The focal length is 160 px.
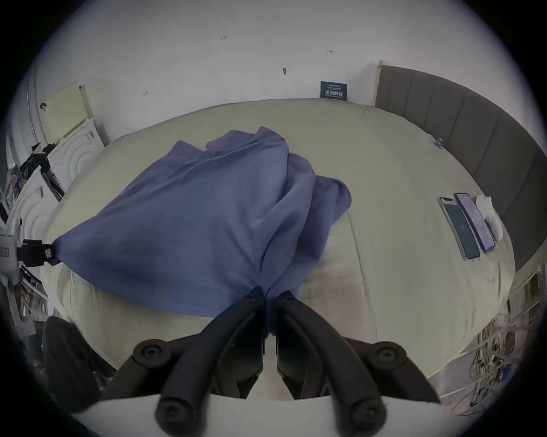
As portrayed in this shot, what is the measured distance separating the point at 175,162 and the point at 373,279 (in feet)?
1.310

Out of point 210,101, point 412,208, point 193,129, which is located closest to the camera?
point 412,208

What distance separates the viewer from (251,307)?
3.15 inches

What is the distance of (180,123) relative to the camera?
2.056ft

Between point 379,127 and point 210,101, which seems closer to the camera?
point 379,127

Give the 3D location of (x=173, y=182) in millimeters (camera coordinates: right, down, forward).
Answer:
(-177, -64, 246)

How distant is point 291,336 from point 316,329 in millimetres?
15

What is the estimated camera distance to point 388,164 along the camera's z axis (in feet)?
0.901

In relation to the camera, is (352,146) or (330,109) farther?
(330,109)

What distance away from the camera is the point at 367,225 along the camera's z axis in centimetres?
19.2

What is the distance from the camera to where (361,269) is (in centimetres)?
15.8

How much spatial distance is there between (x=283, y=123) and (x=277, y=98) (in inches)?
23.24

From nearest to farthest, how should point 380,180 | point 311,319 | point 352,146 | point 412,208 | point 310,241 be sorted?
point 311,319 → point 310,241 → point 412,208 → point 380,180 → point 352,146

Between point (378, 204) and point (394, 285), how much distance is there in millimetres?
124

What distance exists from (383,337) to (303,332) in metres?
0.126

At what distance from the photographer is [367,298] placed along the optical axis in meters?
0.137

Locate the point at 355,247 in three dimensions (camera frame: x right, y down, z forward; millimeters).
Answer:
(98, 34, 175)

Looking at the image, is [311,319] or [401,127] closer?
[311,319]

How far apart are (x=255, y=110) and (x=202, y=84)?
1.749 feet

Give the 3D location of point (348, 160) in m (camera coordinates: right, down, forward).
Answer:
(0.148, -0.117, 0.288)

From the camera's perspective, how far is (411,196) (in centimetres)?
21.8

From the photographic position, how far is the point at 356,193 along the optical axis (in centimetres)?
22.9

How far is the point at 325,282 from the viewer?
15.5cm
